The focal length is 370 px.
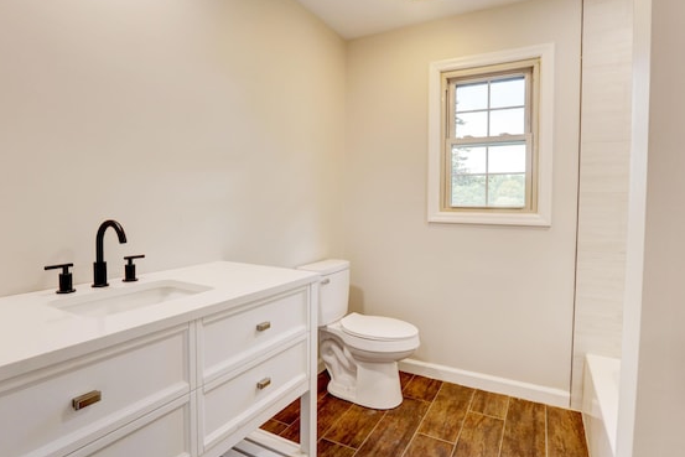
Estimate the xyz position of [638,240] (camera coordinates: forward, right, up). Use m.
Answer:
(0.78, 0.63, -0.03)

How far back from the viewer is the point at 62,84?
48.0 inches

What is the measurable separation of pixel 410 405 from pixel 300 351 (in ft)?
3.73

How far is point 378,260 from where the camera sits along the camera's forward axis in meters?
2.76

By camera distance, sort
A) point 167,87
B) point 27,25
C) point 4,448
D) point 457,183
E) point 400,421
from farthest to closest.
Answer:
point 457,183 > point 400,421 > point 167,87 > point 27,25 > point 4,448

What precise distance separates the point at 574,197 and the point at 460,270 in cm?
80

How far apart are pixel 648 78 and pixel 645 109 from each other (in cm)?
6

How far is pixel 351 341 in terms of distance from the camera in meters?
2.19

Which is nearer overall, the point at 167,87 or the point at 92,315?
the point at 92,315

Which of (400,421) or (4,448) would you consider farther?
(400,421)

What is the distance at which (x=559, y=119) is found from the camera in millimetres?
2145

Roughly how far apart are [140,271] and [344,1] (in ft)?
6.34

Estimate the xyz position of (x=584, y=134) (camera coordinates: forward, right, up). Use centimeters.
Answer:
(208, 138, 54)

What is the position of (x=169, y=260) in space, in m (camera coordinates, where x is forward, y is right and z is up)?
(1.58, -0.74, -0.14)

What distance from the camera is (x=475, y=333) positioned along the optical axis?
2457 millimetres

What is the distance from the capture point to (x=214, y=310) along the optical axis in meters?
1.06

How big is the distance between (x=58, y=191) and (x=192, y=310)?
68 centimetres

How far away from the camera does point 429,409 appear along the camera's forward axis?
2.19 metres

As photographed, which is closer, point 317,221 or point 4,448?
point 4,448

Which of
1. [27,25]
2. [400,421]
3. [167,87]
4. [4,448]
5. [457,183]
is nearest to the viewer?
[4,448]

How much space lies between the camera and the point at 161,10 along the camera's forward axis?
1501mm

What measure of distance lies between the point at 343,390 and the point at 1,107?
6.90 feet

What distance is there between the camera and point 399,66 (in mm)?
2584
